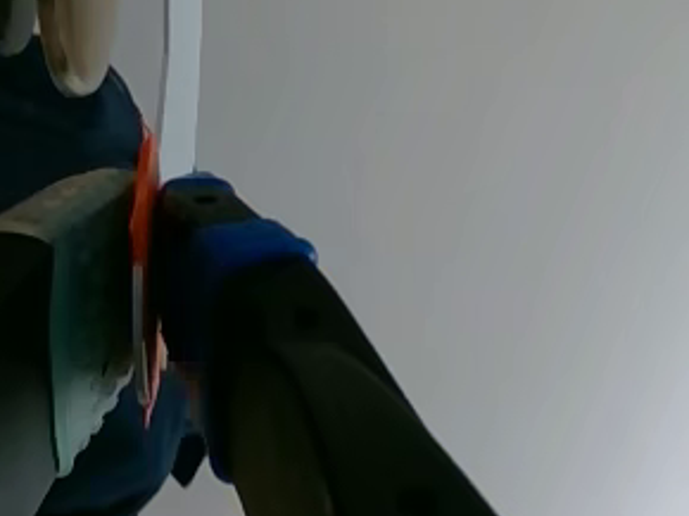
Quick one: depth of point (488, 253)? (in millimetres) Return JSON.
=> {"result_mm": 1163}
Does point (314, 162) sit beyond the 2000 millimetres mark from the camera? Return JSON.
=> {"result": false}
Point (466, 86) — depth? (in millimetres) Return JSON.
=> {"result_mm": 1014}
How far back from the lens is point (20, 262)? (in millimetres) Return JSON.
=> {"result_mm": 91}
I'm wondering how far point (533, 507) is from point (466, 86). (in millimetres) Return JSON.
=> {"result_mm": 722}
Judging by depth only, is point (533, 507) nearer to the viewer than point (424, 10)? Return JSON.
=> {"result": false}
